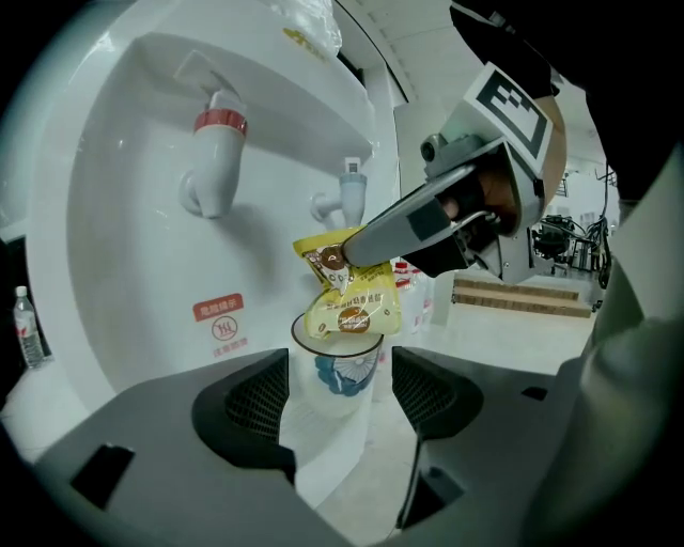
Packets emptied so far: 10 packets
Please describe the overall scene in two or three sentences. A wrist or hand-held camera looks past two dark gripper fingers towards a white water dispenser with one red-ringed tap and one pale blue tap. Another gripping device, bearing a black-and-white marker, holds a yellow packet over a white cup with a blue floral pattern. A bright room with various equipment is visible in the background.
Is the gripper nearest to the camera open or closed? It is open.
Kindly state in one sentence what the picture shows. The picture shows a gripping device holding a yellow packet above a patterned cup in front of a white water dispenser.
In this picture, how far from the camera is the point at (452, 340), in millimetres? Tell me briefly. 1078 millimeters or so.
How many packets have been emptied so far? So far, 10 packets have been emptied.
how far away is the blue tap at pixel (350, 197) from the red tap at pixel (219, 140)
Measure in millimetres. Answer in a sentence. The distance is about 108 millimeters.
